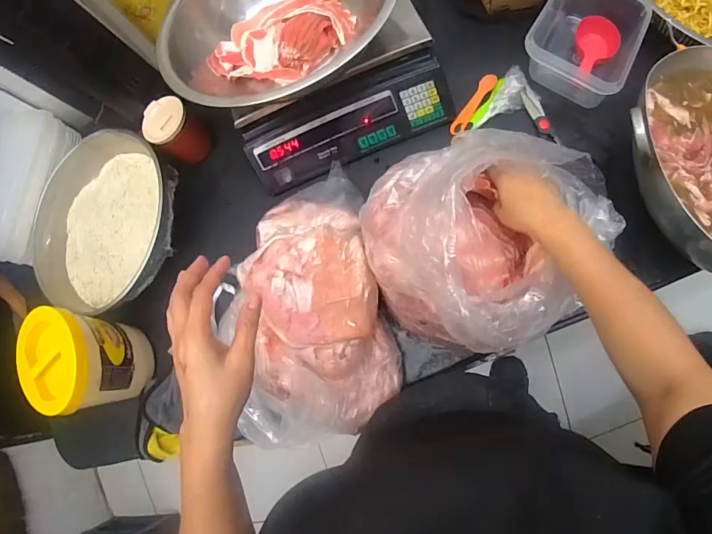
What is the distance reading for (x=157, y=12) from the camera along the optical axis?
63.2 cm

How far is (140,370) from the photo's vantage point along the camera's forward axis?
71.2 centimetres

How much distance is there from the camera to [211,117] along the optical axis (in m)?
0.810

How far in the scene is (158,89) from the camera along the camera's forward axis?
70.5 cm

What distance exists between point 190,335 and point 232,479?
0.131m

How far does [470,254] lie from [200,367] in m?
0.324

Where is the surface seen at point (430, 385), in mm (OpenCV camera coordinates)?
(90, 146, 540)

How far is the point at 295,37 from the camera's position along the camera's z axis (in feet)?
2.047

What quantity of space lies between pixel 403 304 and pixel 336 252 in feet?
0.361

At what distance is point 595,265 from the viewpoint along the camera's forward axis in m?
0.386

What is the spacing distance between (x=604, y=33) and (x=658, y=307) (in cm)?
59.3

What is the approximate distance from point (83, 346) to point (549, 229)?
62.8cm

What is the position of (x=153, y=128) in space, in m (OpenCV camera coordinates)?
(-0.357, -0.240, 0.703)

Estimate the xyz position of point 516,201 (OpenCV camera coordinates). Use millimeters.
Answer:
(171, -72, 462)

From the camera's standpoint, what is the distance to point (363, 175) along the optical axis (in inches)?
29.16

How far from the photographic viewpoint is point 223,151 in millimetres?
802

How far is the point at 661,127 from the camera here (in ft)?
1.786

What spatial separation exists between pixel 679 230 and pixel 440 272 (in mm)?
416
